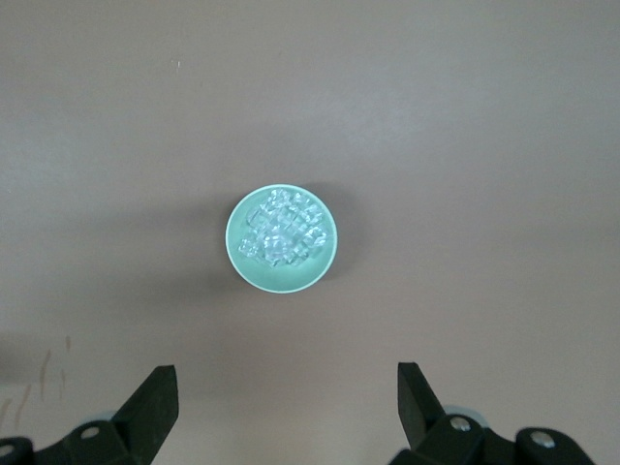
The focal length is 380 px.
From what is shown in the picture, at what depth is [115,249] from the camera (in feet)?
1.669

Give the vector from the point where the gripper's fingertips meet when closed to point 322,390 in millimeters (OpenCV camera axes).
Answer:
(25, 172, 388)

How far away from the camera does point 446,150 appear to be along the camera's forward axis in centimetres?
48.2

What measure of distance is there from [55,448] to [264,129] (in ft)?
1.381

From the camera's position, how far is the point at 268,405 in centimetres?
55.7

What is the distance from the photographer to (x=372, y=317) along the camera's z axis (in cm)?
52.8

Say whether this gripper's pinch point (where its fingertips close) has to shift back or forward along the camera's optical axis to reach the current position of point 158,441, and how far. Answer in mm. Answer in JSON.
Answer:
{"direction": "back", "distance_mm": 33}

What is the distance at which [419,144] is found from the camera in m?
0.480

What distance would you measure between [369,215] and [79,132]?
390 mm

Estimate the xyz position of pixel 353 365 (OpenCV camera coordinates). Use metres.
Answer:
(0.059, 0.191, 0.544)

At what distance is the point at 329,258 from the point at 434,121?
219 mm

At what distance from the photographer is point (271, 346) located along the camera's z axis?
0.537 meters

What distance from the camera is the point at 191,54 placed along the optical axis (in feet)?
1.506

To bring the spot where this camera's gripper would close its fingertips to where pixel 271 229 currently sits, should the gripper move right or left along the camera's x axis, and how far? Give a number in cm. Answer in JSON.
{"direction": "left", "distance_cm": 4.0}

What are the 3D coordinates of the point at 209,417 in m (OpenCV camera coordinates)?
(-0.154, 0.276, 0.561)

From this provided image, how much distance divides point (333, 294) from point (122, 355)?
31.9 cm

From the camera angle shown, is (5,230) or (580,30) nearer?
(580,30)

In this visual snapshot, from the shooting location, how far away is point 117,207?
49.8 cm

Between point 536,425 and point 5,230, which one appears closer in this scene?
point 5,230

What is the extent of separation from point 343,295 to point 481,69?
0.341 m

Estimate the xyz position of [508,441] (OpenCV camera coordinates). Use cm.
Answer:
(5.5, 5.8, 10.4)

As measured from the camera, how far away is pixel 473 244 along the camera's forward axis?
507 millimetres

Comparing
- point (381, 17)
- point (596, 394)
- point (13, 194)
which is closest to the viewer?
point (381, 17)

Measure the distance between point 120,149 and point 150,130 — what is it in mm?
48

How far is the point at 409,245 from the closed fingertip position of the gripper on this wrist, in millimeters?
374

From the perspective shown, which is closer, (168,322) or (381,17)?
(381,17)

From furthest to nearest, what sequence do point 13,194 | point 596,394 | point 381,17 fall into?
point 596,394
point 13,194
point 381,17
